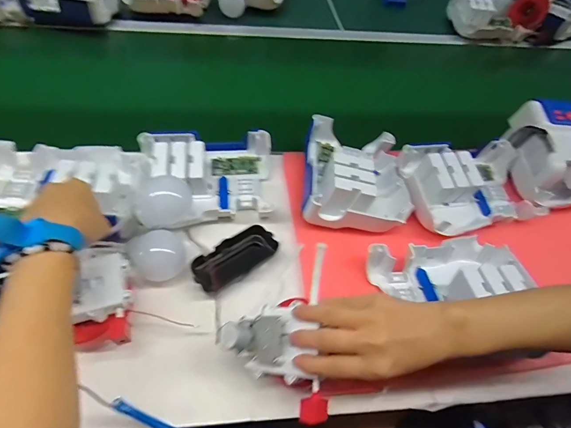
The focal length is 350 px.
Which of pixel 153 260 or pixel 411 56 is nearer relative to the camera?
pixel 153 260

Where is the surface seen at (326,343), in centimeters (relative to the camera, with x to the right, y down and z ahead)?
(3.4, 10.8, 28.8)

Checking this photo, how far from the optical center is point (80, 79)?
82.4 centimetres

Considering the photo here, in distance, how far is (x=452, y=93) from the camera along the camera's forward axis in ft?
3.429

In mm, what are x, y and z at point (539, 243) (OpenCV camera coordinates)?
(412, 48, 564)

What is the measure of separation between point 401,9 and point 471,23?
207 millimetres

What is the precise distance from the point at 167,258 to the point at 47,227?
0.148 meters

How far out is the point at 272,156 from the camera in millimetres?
560

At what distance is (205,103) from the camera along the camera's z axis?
0.842 meters

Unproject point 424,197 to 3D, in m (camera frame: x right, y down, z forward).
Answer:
(0.197, -0.023, 0.490)

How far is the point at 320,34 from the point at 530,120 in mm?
530

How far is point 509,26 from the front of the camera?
0.890m

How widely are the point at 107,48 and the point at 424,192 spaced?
75.7cm

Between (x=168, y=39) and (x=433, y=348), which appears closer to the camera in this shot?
(x=433, y=348)

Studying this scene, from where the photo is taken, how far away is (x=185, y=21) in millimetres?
841

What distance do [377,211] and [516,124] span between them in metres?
0.279

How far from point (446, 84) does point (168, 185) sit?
3.024 feet

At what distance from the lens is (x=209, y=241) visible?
0.478 m

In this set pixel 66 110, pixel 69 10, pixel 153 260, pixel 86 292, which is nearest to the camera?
pixel 86 292

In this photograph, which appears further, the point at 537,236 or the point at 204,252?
the point at 537,236

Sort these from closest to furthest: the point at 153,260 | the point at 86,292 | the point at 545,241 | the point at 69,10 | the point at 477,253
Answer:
the point at 86,292, the point at 153,260, the point at 477,253, the point at 545,241, the point at 69,10

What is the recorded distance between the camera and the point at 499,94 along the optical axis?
1048 millimetres

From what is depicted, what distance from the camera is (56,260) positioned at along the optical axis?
0.271 meters
